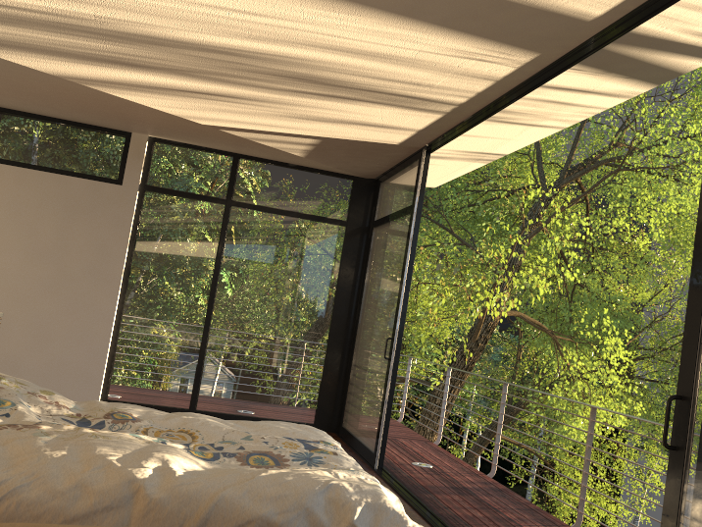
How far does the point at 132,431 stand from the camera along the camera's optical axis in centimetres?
318

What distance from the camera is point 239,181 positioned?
27.4ft

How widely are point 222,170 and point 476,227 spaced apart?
30.8 feet

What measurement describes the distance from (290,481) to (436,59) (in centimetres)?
242

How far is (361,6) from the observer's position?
11.3ft

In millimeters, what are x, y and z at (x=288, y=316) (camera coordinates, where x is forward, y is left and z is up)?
(8386, 587, -504)

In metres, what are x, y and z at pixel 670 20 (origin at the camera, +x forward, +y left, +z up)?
(3.51, -1.34, 1.02)

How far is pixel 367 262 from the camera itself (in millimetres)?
8248

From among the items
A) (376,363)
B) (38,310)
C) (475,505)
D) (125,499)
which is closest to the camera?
(125,499)

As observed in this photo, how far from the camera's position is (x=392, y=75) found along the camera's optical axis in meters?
4.52

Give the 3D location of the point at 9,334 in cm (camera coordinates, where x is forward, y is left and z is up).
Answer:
(787, 295, -61)

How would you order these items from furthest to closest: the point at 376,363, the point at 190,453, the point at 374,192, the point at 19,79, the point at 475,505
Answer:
1. the point at 374,192
2. the point at 376,363
3. the point at 475,505
4. the point at 19,79
5. the point at 190,453

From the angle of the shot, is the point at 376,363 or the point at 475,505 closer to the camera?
the point at 475,505

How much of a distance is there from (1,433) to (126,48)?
2174 mm

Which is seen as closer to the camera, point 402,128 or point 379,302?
point 402,128

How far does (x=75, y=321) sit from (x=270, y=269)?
69.5 inches

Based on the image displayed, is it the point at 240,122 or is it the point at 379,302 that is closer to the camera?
the point at 240,122

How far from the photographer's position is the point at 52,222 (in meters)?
7.95

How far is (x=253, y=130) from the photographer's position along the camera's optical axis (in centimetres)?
612

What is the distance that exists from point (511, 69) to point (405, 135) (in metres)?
1.95

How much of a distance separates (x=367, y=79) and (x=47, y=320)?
4.54 m

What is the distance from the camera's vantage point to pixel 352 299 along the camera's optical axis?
8.49 m

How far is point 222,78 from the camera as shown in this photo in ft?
15.3
